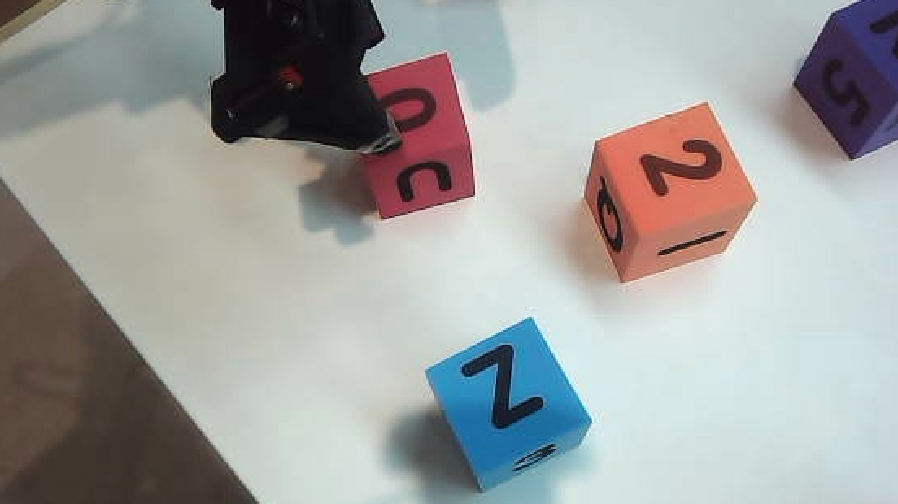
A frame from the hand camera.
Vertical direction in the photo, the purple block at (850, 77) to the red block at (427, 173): down.
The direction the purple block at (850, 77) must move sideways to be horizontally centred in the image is left.
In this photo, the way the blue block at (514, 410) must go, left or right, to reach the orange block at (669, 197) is right.
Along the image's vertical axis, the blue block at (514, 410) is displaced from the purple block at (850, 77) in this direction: down.
